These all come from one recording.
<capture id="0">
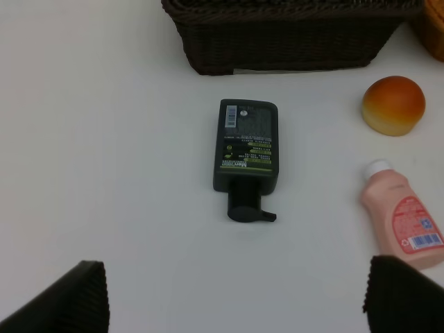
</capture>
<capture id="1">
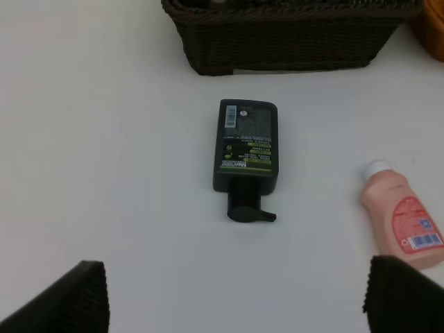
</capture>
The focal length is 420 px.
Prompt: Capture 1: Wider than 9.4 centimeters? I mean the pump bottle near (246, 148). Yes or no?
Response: No.

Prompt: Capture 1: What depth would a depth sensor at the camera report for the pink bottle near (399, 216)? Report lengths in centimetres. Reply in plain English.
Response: 38.8 centimeters.

